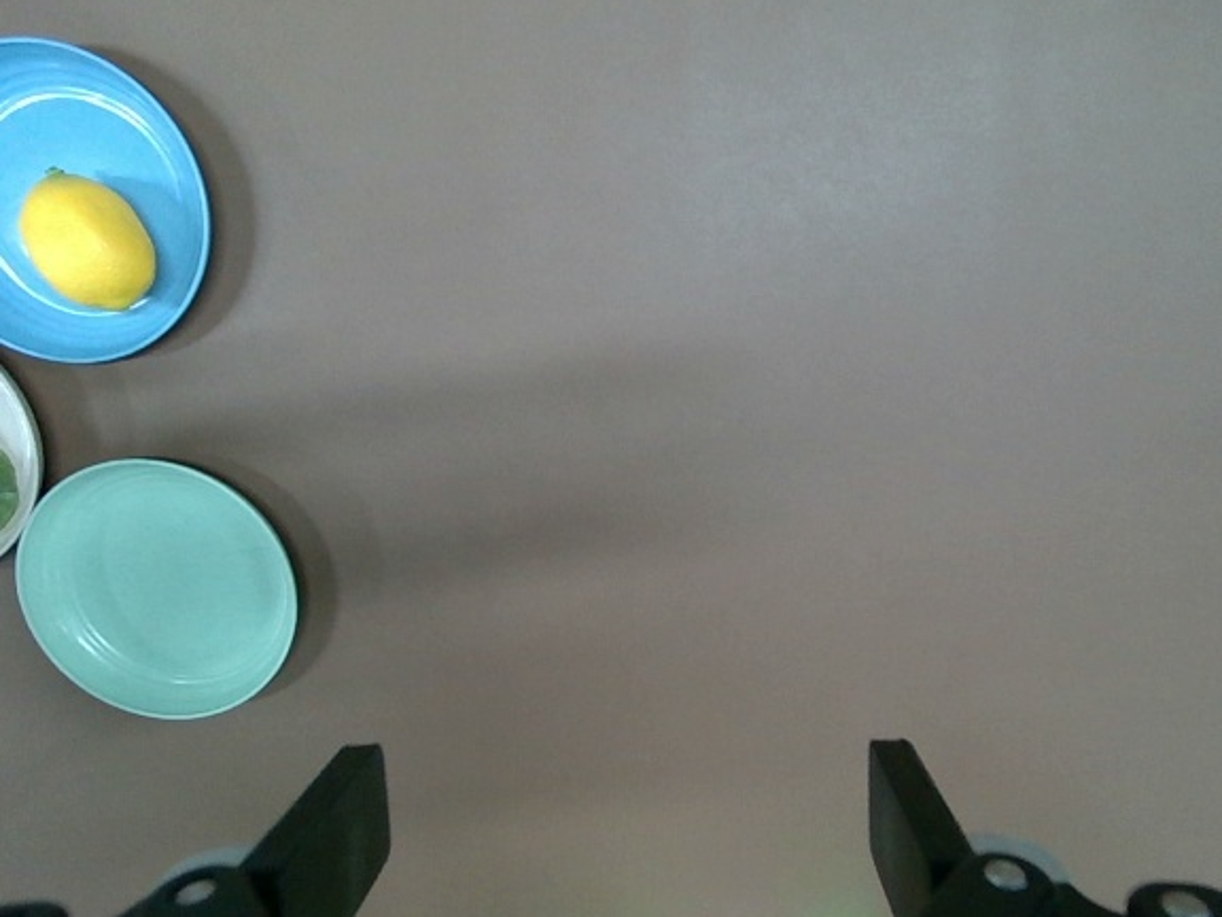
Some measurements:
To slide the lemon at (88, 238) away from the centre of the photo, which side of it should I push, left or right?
Right

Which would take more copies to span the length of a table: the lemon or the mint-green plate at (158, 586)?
The lemon

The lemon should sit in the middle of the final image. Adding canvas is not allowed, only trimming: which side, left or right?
Right

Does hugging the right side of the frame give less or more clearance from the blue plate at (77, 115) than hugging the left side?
More

